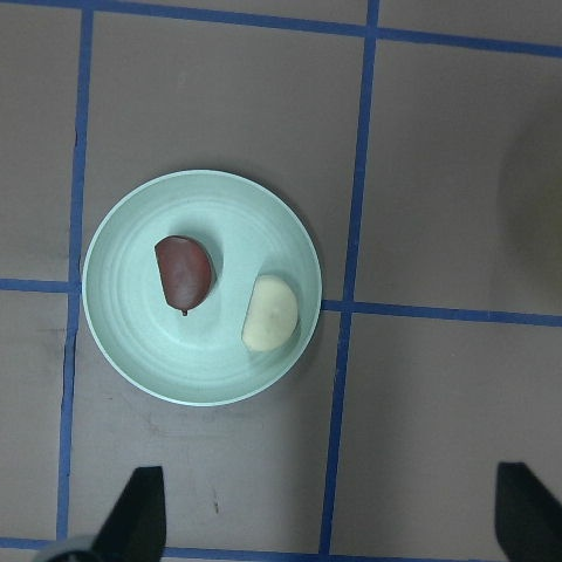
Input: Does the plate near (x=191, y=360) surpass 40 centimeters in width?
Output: no
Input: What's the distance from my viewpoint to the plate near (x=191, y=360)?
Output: about 48.5 centimeters
